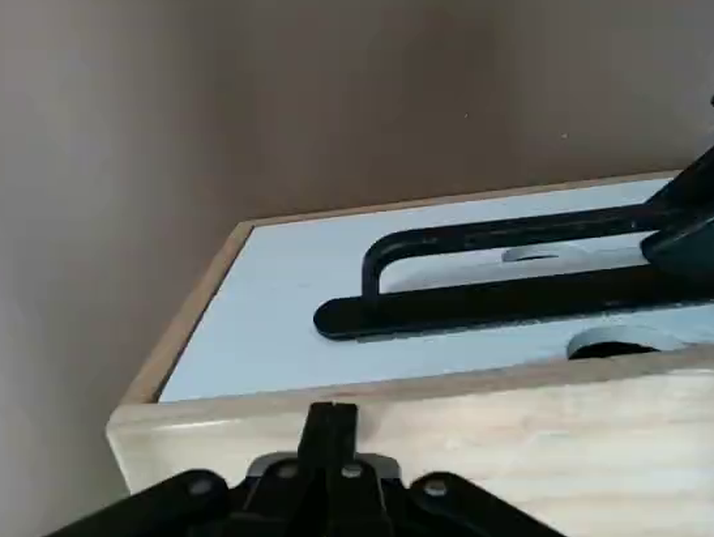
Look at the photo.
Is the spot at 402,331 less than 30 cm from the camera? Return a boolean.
True
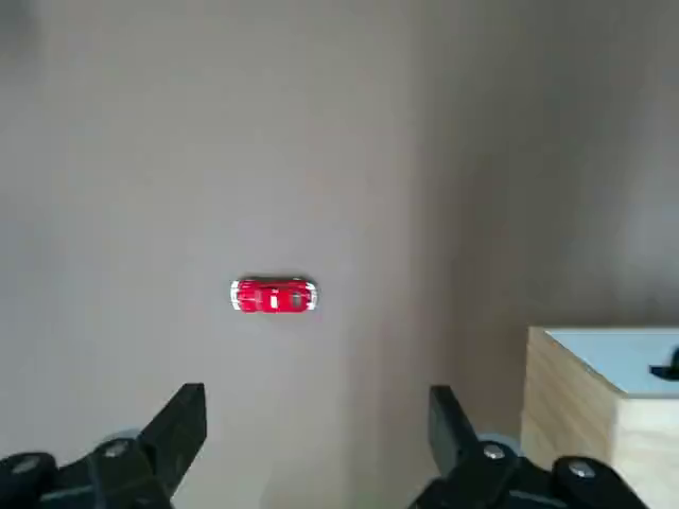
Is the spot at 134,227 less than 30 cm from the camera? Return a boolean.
False
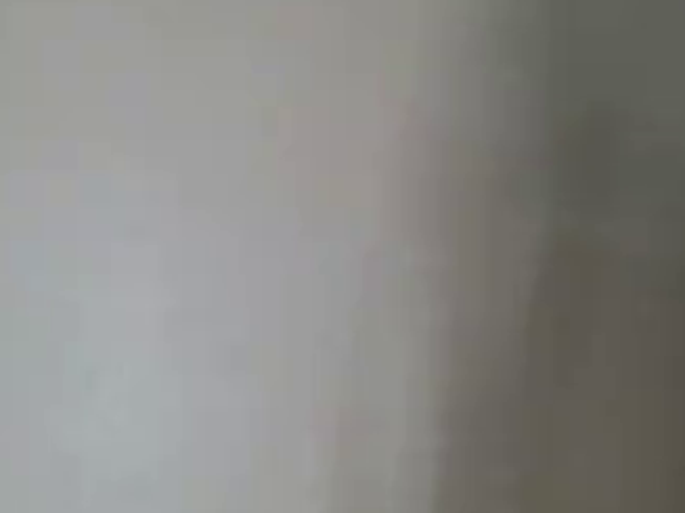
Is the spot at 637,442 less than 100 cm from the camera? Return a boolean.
True
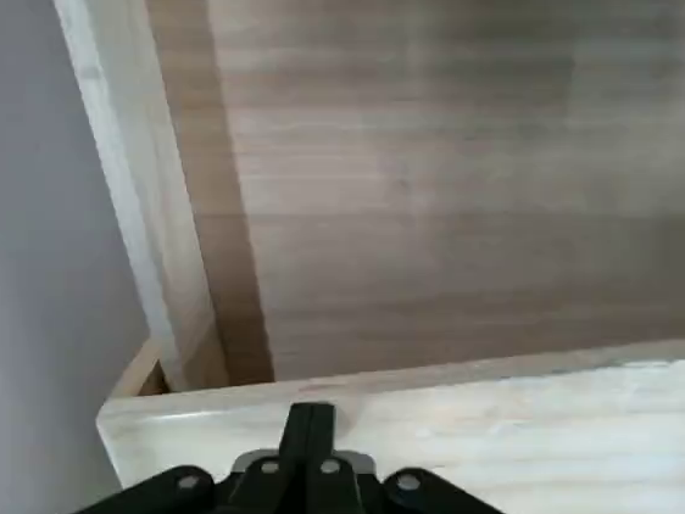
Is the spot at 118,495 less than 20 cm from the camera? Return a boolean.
True
